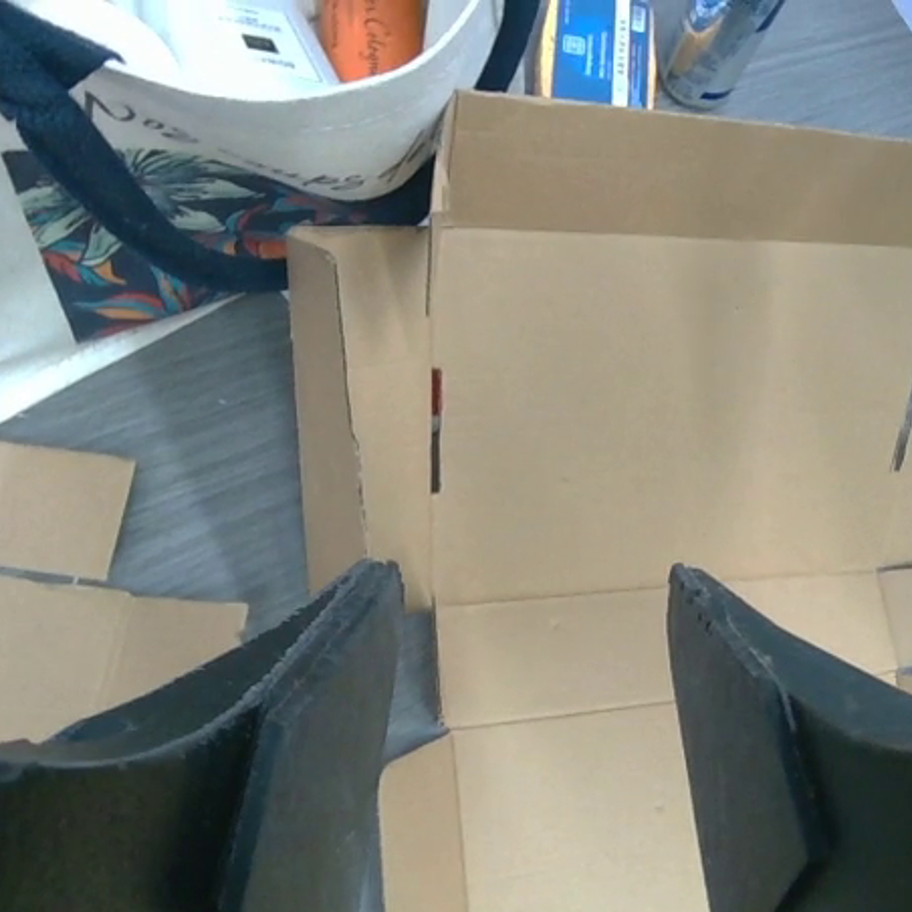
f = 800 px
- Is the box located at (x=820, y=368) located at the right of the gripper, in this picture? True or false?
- true
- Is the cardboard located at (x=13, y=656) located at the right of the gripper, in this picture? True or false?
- false
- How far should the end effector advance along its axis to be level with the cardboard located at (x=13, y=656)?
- Estimated 8 cm.
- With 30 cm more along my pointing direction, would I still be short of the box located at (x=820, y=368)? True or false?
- false
